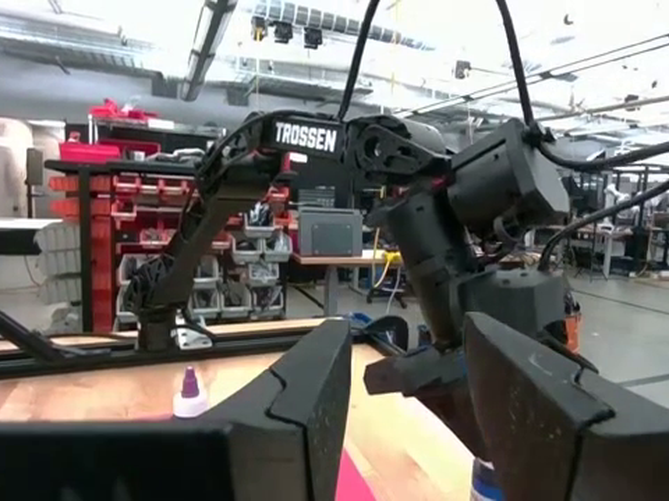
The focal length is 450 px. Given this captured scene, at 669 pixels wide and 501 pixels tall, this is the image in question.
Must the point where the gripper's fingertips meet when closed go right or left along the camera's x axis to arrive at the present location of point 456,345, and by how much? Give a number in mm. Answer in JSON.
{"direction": "right", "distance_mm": 68}

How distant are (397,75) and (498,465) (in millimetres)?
5539

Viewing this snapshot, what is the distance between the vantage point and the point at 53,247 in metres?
2.58

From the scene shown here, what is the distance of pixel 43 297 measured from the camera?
266.0cm

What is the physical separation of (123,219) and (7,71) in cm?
368.1

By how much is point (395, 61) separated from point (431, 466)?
4.81 metres

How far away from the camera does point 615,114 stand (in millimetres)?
5303

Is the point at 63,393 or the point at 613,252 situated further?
the point at 613,252

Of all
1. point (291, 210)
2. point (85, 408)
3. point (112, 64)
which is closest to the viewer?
point (85, 408)

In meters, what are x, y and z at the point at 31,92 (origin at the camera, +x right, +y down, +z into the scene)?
(-3.140, -1.646, 4.865)

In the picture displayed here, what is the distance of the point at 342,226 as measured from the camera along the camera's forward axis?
2529mm

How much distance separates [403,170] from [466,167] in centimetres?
4.6

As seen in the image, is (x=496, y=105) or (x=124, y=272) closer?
(x=124, y=272)

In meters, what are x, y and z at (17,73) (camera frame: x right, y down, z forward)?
(-3.238, -1.823, 4.807)

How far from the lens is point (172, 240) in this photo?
648mm

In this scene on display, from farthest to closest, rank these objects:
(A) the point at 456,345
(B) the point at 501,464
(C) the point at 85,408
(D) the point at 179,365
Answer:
(D) the point at 179,365
(C) the point at 85,408
(A) the point at 456,345
(B) the point at 501,464

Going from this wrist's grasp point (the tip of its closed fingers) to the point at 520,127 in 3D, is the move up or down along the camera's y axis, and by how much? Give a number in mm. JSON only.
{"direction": "up", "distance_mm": 104}

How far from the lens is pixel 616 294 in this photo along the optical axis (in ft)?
16.22

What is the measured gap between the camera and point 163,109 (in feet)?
17.31

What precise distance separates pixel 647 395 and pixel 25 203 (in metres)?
5.74

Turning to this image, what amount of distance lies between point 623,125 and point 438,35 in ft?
9.18

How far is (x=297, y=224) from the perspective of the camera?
256.6 centimetres

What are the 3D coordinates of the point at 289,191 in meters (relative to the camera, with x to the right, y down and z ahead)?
(-0.241, -0.324, 2.485)

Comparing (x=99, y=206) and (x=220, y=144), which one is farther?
(x=99, y=206)

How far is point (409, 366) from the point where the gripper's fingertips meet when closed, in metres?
0.19

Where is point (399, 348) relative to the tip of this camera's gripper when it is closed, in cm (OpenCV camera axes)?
(9.8, 15.4, 68.0)

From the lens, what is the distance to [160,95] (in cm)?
522.6
